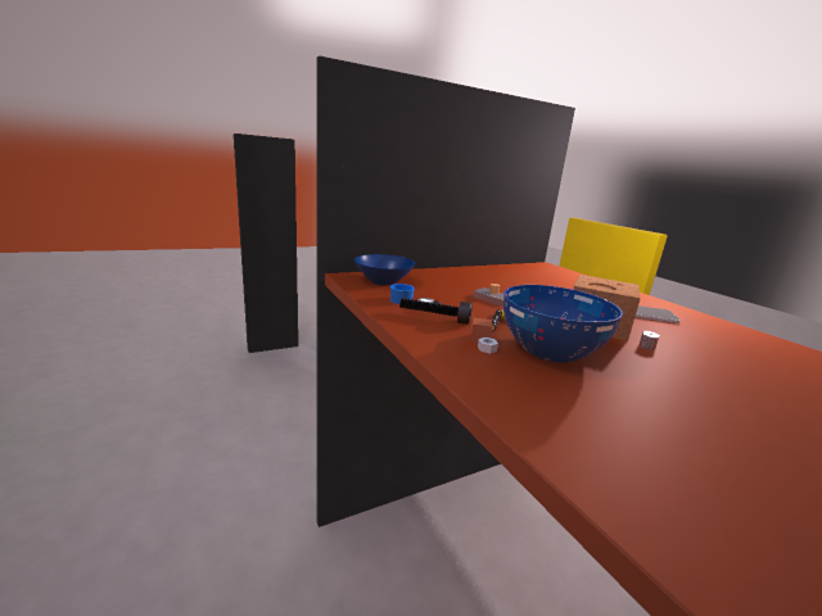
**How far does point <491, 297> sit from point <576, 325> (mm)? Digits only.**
307

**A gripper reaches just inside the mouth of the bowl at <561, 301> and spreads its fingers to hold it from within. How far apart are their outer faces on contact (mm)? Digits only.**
162

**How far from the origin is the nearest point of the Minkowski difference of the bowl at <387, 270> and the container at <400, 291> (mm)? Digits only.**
42

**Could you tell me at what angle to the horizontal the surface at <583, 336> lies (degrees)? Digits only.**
79

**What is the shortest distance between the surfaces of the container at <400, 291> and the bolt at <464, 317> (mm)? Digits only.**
34

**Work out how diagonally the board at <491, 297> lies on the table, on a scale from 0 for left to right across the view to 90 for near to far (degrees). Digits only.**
45

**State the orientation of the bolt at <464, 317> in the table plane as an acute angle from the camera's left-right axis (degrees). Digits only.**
15

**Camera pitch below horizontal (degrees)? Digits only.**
20

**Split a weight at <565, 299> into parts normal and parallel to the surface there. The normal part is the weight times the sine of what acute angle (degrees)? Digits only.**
9

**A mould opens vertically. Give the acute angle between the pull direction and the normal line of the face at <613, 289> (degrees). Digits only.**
5

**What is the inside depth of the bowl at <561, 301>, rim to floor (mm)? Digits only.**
78

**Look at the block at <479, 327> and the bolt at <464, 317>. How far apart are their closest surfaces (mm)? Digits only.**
28

